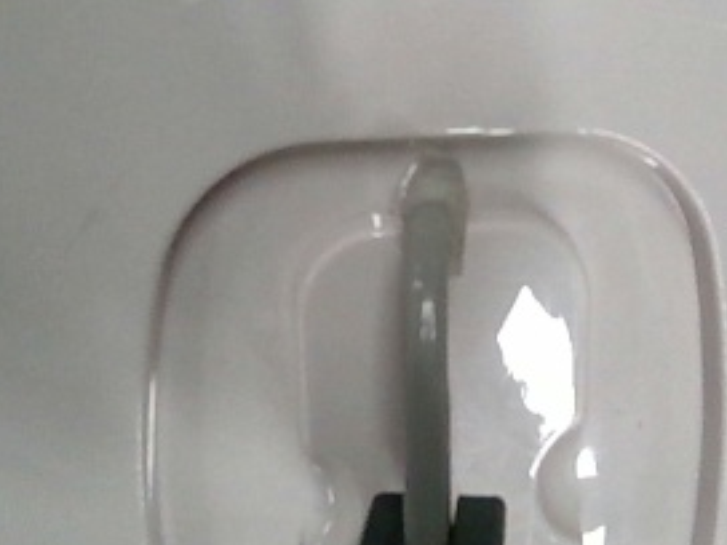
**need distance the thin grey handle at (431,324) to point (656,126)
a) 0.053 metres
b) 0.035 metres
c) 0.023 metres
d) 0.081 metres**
a

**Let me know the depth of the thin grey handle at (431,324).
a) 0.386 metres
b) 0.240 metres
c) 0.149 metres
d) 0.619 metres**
c

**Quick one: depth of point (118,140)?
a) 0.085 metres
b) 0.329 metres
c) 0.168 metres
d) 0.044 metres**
c

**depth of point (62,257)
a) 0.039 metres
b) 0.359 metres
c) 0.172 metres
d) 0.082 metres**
c

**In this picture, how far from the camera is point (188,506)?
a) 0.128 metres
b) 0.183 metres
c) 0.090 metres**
b

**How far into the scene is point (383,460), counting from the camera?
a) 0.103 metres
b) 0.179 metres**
b

